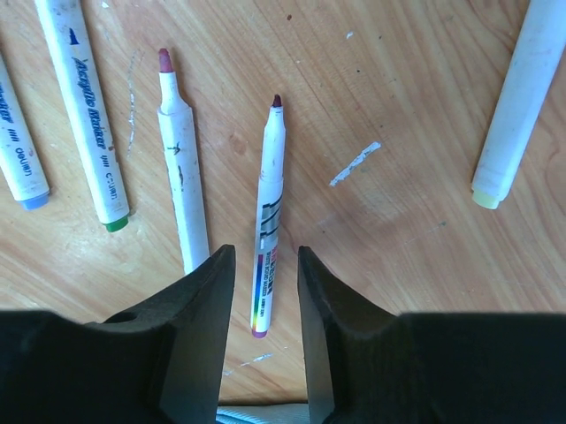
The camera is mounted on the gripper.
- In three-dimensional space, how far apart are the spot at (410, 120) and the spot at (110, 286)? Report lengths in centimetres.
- 17.3 cm
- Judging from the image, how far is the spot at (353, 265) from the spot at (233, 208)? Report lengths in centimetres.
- 6.5 cm
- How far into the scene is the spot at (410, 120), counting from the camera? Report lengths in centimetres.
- 12.8 cm
